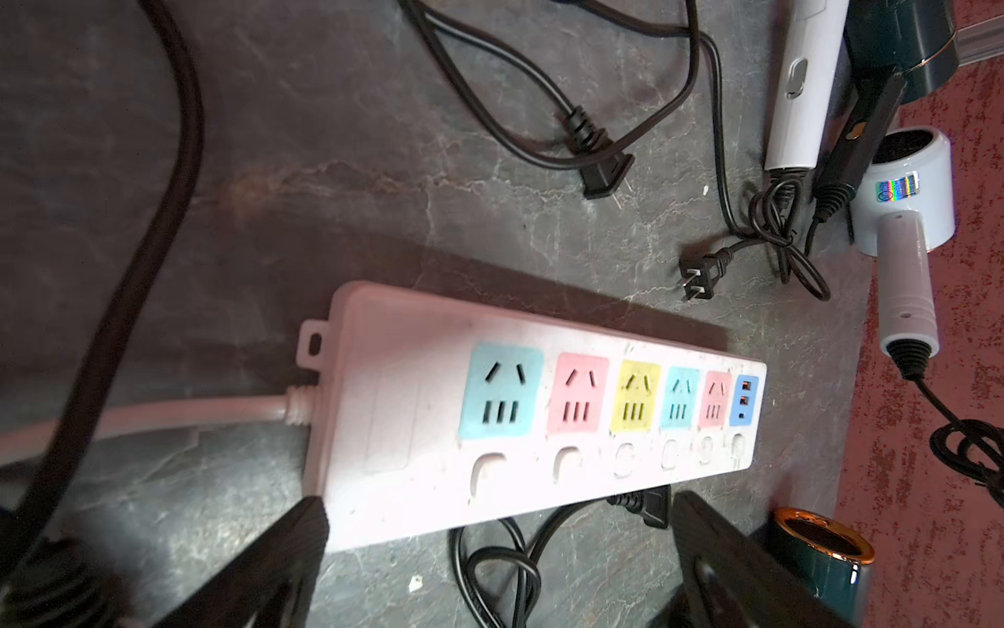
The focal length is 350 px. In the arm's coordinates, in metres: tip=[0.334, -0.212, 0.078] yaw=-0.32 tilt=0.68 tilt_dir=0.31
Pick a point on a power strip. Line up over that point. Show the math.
Power strip: at (486, 413)
Spot straight below the gripper: (443, 455)
Error right in the image: about 0.017 m
Error up in the image: about 0.011 m
Image right, in the arm's axes = (cos(yaw), sin(yaw)) = (cos(-0.32), sin(-0.32)) = (0.949, -0.315)
Image up, in the arm's axes = (-sin(yaw), cos(yaw)) = (0.315, 0.949)
Move = error right * image right + error up * image up = 0.017 * (0.949, -0.315) + 0.011 * (0.315, 0.949) = (0.020, 0.005) m
Target = tip + move = (0.334, -0.212) + (0.020, 0.005) = (0.354, -0.207) m
Distance to move = sqrt(0.020^2 + 0.005^2) = 0.021 m
Lined up already (within 0.02 m)? 0.021 >= 0.02, so no
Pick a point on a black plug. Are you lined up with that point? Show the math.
Black plug: at (604, 175)
Spot straight below the gripper: (443, 455)
Error right in the image: about 0.094 m
Error up in the image: about 0.106 m
Image right, in the arm's axes = (cos(yaw), sin(yaw)) = (cos(-0.32), sin(-0.32)) = (0.949, -0.315)
Image up, in the arm's axes = (-sin(yaw), cos(yaw)) = (0.315, 0.949)
Move = error right * image right + error up * image up = 0.094 * (0.949, -0.315) + 0.106 * (0.315, 0.949) = (0.123, 0.071) m
Target = tip + move = (0.334, -0.212) + (0.123, 0.071) = (0.457, -0.141) m
Distance to move = sqrt(0.123^2 + 0.071^2) = 0.142 m
Lined up (within 0.02 m)? 0.142 >= 0.02, so no
